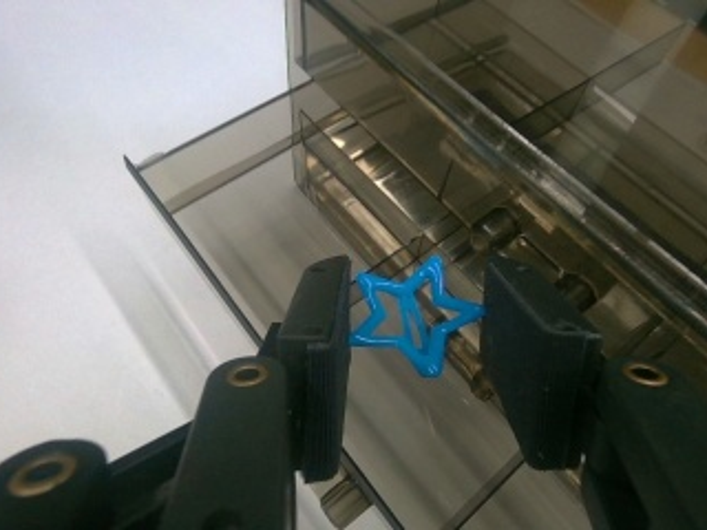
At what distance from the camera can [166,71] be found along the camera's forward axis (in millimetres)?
276

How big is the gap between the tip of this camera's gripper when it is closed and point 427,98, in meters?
0.054

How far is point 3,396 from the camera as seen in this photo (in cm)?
17.9

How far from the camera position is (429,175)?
14.7cm

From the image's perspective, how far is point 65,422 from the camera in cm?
17.6

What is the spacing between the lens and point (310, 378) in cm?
7.0

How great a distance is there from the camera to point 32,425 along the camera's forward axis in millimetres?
175

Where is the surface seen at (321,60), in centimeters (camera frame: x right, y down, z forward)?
(-1.1, -6.9, 16.2)

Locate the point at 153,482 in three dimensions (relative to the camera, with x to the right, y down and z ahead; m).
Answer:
(-0.026, 0.028, 0.063)

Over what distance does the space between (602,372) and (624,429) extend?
0.034ft

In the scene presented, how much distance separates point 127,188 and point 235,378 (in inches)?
7.69

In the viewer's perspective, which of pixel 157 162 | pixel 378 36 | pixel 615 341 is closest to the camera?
pixel 615 341

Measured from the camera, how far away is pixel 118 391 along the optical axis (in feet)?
0.599

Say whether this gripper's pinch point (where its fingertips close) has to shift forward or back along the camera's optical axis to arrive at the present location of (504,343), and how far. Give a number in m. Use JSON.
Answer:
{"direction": "back", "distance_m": 0.026}

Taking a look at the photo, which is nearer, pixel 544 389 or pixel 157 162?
pixel 544 389

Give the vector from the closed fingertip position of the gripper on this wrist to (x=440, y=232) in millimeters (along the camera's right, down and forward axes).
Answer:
(17, -17, 46)

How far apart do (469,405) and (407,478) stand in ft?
0.124

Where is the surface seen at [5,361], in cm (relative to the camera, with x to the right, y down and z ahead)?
(-13.3, 3.7, 18.6)

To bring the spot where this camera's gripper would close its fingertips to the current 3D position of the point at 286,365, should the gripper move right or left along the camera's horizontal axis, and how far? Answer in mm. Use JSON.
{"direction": "left", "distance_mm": 22}

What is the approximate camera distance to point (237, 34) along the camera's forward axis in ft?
0.978

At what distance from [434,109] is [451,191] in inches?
1.00

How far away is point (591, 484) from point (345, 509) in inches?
2.86

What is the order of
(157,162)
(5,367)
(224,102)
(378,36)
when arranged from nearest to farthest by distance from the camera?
(378,36) < (157,162) < (5,367) < (224,102)

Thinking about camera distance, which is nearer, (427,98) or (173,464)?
(173,464)

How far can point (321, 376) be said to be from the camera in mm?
70

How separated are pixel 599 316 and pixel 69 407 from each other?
181mm

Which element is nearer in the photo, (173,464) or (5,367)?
(173,464)
